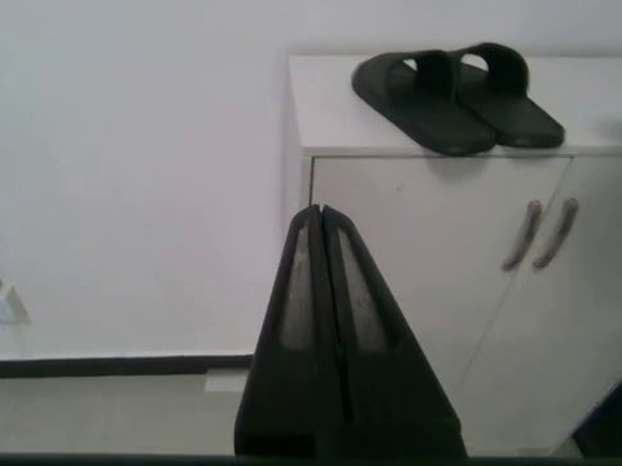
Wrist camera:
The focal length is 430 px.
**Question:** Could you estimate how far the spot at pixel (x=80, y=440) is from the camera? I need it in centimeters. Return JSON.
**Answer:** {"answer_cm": 92.8}

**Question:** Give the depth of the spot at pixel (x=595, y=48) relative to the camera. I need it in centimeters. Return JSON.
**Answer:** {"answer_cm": 71.4}

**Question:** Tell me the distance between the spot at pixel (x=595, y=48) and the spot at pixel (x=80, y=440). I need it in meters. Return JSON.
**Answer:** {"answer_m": 1.292}

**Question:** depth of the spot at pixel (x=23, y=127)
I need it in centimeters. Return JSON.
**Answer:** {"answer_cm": 64.7}

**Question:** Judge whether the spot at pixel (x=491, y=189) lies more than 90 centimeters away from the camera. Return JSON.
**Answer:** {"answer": false}

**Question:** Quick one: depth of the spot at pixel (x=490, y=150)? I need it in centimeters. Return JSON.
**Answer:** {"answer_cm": 42.4}

